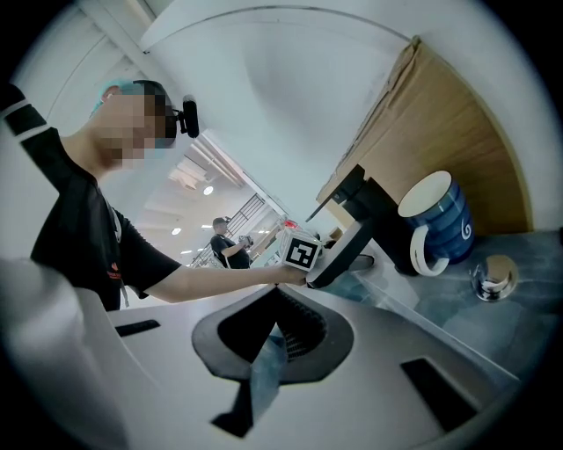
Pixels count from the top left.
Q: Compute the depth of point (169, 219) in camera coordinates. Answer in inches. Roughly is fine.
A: 206
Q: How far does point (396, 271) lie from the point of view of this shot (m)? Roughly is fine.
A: 0.17
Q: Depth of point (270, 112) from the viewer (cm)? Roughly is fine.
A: 37
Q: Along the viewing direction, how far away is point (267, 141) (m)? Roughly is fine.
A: 0.60
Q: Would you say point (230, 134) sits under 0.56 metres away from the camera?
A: no
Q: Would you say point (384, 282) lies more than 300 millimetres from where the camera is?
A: no
